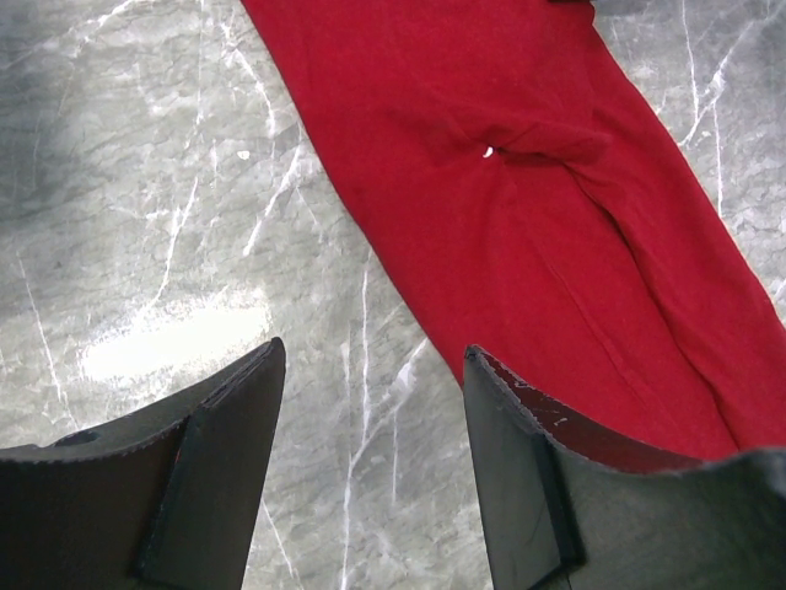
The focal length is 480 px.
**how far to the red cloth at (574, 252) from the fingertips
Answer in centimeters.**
25.3 centimeters

